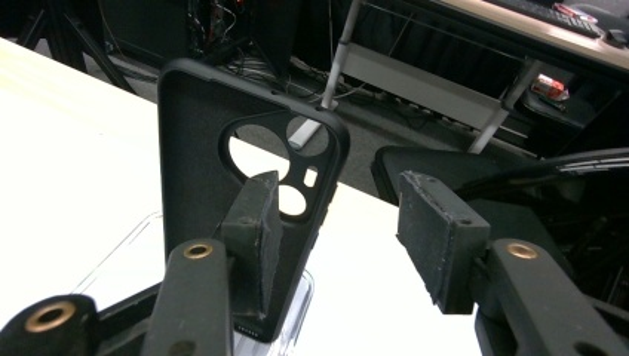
Tell me how far into the scene the upright phone case near <223, 193> sits, measured from the camera.
Answer:
15.1cm
Work out how far the spot at <114, 60> is from the camera's viewpoint.
Answer:
155.4cm
Would the spot at <199, 206> be more than 34cm from the camera in this shot?
Answer:
no
distance the upright phone case near <223, 193> and the spot at <126, 208>
Answer:
16.0cm
distance from camera to the spot at <591, 226>?
Answer:
71.4cm
If I'm looking through this camera, how far away is the spot at <137, 36>?
Answer:
145.1cm
Nearer to camera: the spot at <116, 76>, or the spot at <376, 113>?
Answer:
the spot at <116, 76>
